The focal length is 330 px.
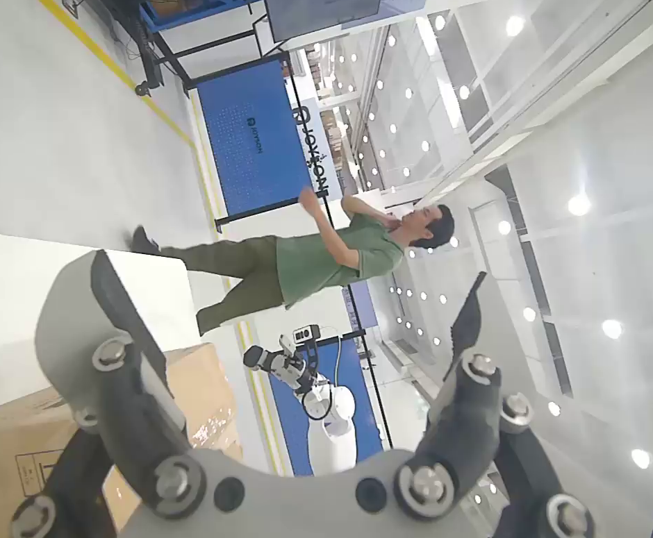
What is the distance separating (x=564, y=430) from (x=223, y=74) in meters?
6.64

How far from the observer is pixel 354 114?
6832mm

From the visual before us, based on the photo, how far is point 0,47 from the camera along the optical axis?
3.571 ft

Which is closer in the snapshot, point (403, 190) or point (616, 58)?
point (616, 58)

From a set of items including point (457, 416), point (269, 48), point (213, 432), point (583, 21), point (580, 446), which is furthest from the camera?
point (580, 446)

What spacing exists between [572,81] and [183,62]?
13.058 feet

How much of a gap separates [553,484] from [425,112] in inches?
264.58

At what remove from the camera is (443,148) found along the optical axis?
563.7cm

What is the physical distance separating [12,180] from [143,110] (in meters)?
1.43

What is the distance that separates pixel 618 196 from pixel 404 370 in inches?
186.55

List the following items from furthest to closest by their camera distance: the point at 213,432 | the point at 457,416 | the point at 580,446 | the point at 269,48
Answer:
1. the point at 580,446
2. the point at 269,48
3. the point at 213,432
4. the point at 457,416

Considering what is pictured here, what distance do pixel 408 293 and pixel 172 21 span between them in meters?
6.58

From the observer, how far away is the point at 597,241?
161.63 inches

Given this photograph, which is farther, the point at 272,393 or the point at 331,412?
the point at 272,393

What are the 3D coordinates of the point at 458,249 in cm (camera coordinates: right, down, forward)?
(248.3, -36.9, 640.6)

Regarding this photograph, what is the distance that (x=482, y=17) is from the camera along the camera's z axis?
4.35 metres

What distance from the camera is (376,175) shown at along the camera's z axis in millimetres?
7002

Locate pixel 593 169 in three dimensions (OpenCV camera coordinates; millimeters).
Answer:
(3178, -1187, 3962)

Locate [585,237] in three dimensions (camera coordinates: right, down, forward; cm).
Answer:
(325.0, -39.1, 422.2)

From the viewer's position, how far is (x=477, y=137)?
5.14m

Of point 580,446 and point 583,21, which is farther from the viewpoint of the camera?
point 580,446

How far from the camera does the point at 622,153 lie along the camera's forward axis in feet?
11.94

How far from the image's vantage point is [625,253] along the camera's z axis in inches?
150.93
